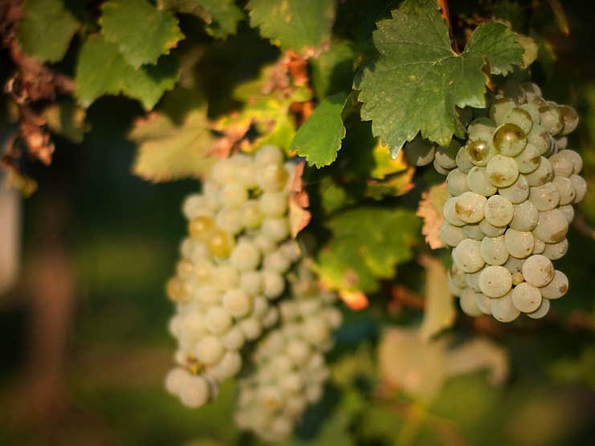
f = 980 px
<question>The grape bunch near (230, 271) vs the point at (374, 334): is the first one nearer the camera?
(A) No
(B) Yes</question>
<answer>(B)</answer>
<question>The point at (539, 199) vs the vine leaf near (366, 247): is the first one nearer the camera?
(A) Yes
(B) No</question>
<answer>(A)</answer>
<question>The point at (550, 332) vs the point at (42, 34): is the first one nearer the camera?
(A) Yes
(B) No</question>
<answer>(B)</answer>
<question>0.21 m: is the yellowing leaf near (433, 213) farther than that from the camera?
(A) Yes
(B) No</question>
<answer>(A)</answer>
